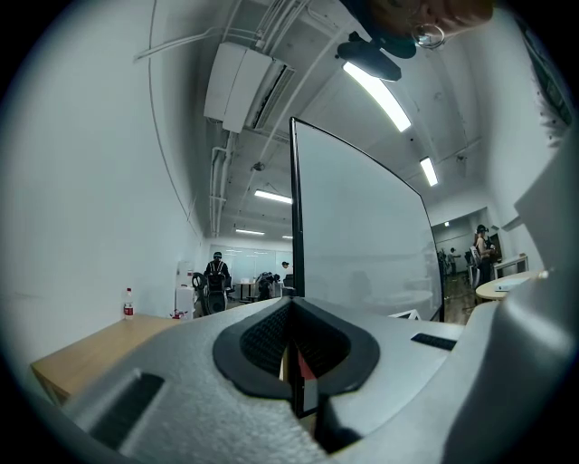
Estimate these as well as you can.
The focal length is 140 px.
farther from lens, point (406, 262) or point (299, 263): point (406, 262)
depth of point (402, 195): 64.3 cm
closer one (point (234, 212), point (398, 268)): point (398, 268)
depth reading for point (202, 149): 196.8 cm
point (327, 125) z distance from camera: 193.6 cm
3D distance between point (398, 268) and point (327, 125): 243.9 cm
